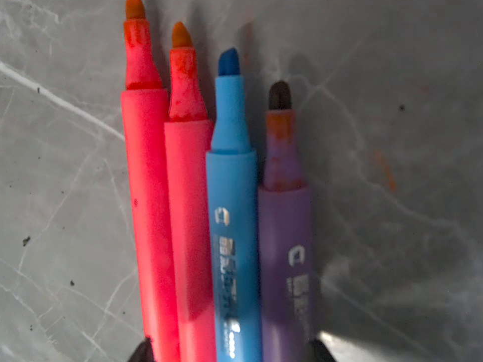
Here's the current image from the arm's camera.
[request] If someone viewed this photo upside down, would the red pen seen at (190,125) look higher than the purple pen seen at (287,269) to them?
[A] yes [B] no
[reply] [B] no
[request] If the arm on the image's left takes whichever of the two is further left, which does it take, the purple pen seen at (287,269) or the red pen seen at (190,125)?
[A] the red pen [B] the purple pen
[reply] [A] the red pen
[request] Seen from the camera, in which direction would pushing the purple pen seen at (287,269) sideways first bring it nearer to the red pen seen at (190,125): left or right?
[A] right [B] left
[reply] [B] left
